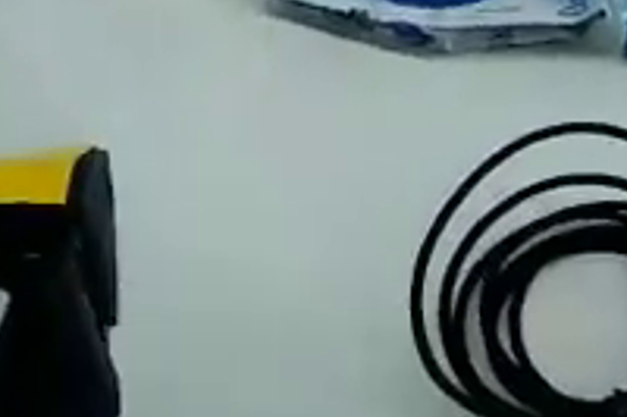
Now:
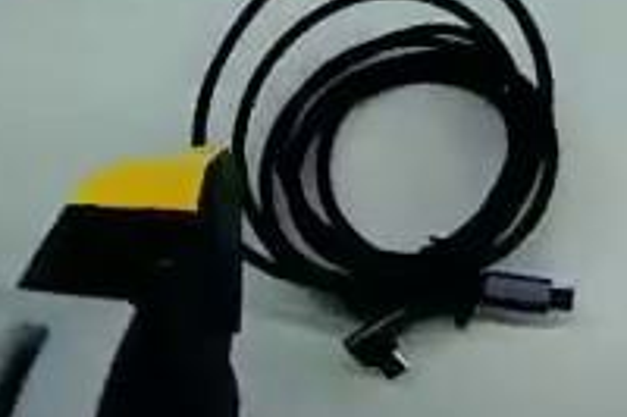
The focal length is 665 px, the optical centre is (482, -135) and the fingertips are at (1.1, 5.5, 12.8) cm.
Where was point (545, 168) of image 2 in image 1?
out of view
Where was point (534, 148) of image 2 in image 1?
out of view
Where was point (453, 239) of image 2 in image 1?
out of view
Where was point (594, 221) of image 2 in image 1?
out of view
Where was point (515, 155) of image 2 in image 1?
out of view
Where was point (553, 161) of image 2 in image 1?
out of view
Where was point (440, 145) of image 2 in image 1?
[624, 310]
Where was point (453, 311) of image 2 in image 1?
out of view
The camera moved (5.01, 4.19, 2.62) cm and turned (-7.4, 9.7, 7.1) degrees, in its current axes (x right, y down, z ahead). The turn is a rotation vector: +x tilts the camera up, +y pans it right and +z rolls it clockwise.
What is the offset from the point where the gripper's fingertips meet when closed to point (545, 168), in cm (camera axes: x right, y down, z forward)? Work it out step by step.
In image 1: out of view, so can't triangulate
Depth by eye ≈ 19.8 cm
Right of the camera ≈ 2.0 cm
Down from the camera ≈ 9.8 cm
Offset = (right, down, depth) - fingertips = (2.0, 9.8, 19.8) - (1.1, 5.5, 12.8) = (0.9, 4.3, 7.0) cm
Between the fingers? no
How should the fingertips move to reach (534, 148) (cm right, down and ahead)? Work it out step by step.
In image 1: out of view, so can't triangulate
Depth by eye ≈ 20.1 cm
Right of the camera ≈ 1.7 cm
Down from the camera ≈ 9.2 cm
Offset = (right, down, depth) - fingertips = (1.7, 9.2, 20.1) - (1.1, 5.5, 12.8) = (0.6, 3.7, 7.3) cm
Between the fingers? no
